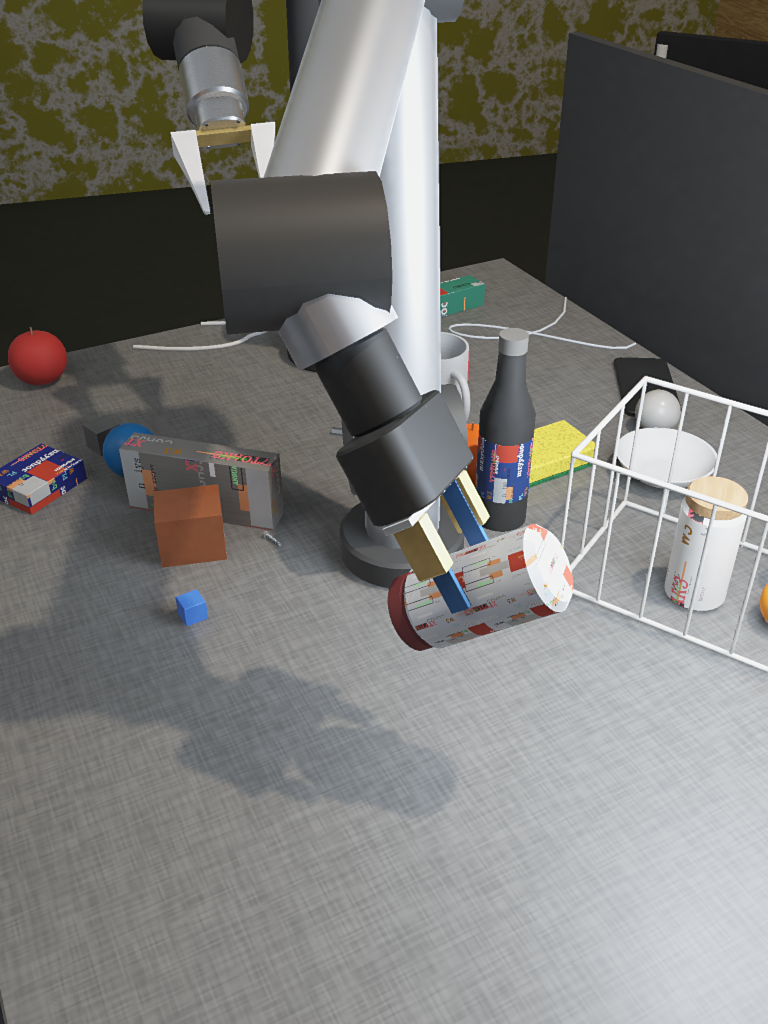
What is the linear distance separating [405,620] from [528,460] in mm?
397

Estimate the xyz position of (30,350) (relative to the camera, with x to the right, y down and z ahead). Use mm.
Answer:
(-481, -220, 1365)

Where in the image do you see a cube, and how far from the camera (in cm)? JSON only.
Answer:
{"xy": [98, 432], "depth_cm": 125.0}

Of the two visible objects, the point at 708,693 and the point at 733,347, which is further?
the point at 733,347

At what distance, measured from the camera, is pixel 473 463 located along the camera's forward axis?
115.4cm

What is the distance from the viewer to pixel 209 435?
1.30 meters

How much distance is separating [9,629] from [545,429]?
66.8 cm

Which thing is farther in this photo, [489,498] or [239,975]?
[489,498]

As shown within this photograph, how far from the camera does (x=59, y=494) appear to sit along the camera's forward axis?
3.917 ft

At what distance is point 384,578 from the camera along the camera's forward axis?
1.05 metres

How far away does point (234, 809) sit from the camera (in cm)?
83.5

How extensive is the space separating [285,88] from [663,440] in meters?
3.37

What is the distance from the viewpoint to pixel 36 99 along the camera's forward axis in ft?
12.74

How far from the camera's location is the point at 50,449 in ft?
4.03

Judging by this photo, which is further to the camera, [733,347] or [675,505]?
[733,347]

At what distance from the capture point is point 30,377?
138.0cm

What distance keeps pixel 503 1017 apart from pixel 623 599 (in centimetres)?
46.5

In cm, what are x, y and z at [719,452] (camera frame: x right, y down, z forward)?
(35.7, -6.3, 106.9)
